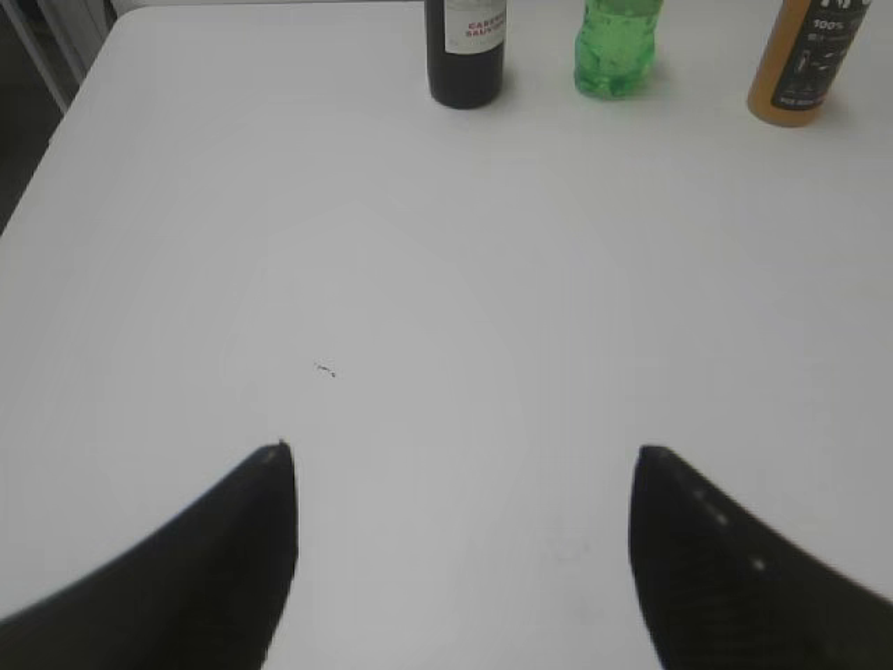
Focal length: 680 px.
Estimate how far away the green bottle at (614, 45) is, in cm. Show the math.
Actual size ≈ 5.6 cm
Endpoints: (576, 40), (653, 52)
Size in pixels = sqrt((653 - 576)^2 + (52 - 40)^2) = 78 px
Depth = focal length * actual size / size in pixels = 680 * 5.6 / 78 = 48.8 cm
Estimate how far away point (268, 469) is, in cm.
10.6
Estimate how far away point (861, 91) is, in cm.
52.5
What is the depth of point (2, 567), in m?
0.310
